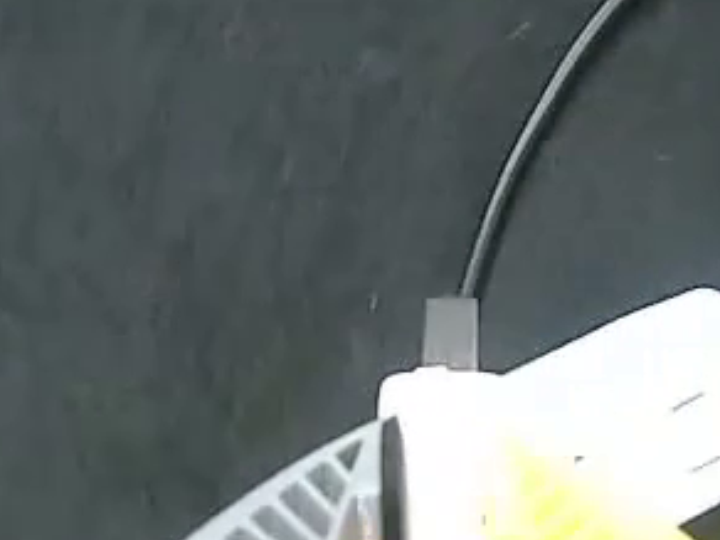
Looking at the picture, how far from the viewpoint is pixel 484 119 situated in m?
0.192

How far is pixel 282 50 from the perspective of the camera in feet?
0.624

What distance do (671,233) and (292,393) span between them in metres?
0.072

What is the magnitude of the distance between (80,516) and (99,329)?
0.097ft

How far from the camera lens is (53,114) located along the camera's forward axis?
0.186m

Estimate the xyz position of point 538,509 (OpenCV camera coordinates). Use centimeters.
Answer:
(1.9, 2.5, 11.6)

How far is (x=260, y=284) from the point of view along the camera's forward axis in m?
0.187

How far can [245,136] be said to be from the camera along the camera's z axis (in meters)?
0.189

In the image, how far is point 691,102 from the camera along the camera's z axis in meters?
0.195

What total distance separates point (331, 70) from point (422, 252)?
0.034 metres

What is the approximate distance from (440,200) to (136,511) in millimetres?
71

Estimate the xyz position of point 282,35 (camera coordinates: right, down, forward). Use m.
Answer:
(-0.013, -0.039, 0.191)

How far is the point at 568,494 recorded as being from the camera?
11.7cm

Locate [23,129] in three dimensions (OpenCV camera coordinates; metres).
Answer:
(-0.053, -0.022, 0.186)

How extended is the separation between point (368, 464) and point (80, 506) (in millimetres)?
76

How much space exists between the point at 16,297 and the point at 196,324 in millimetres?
28

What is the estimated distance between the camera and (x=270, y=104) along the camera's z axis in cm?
18.9

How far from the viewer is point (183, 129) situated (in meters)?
0.188
